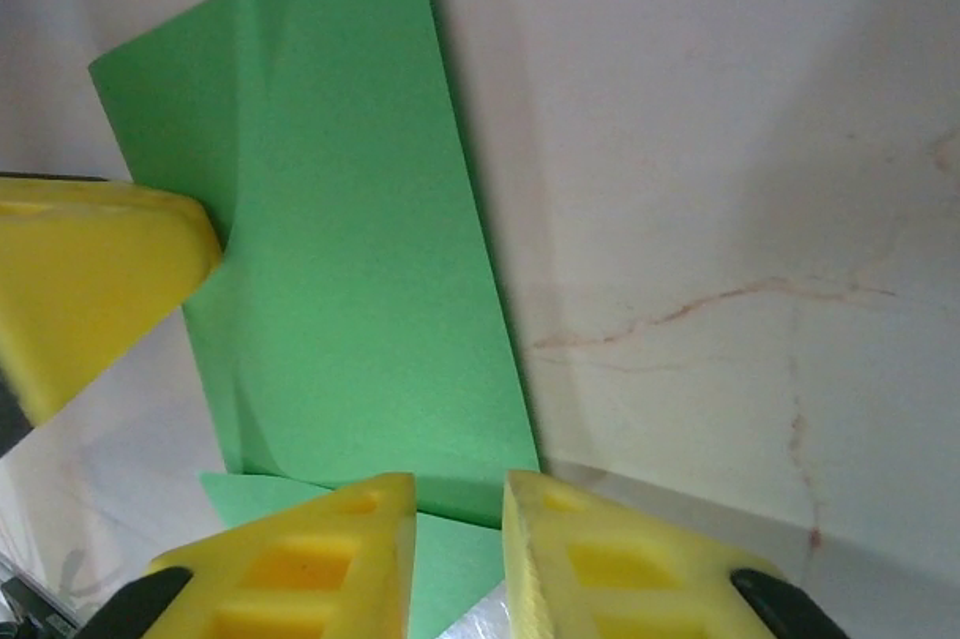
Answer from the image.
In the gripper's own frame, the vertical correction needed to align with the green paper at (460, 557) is 3cm down.
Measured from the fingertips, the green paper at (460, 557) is 4cm away.
